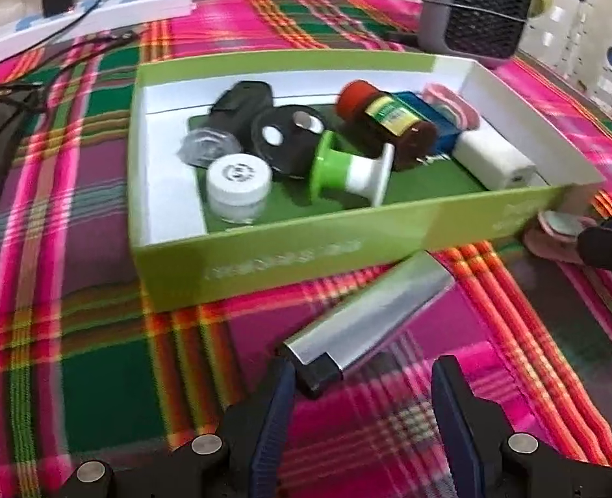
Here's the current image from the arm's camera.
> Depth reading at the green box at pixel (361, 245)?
14.8cm.
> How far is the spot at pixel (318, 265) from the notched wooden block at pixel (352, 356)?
I don't see a notched wooden block.
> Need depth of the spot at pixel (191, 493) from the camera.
6.3cm.
